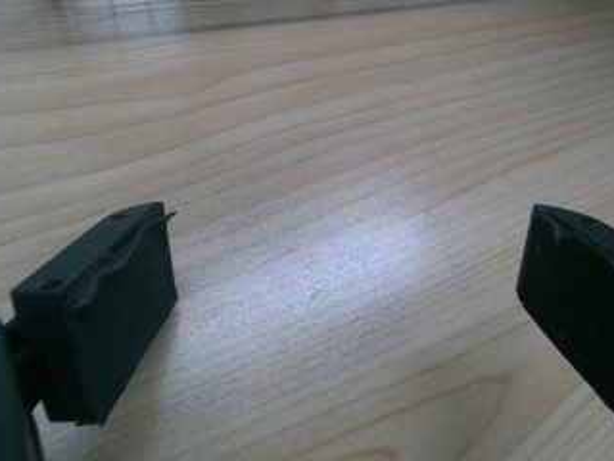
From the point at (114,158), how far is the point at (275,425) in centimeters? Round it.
roughly 9 cm

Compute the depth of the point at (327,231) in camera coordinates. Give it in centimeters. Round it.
roughly 13 cm

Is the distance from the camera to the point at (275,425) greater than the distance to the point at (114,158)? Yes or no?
no

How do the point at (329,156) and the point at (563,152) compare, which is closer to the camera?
the point at (329,156)

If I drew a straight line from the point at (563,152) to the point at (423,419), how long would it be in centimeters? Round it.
roughly 13 cm

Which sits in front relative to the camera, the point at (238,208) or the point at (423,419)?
the point at (423,419)

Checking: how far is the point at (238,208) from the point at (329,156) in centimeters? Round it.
roughly 4 cm

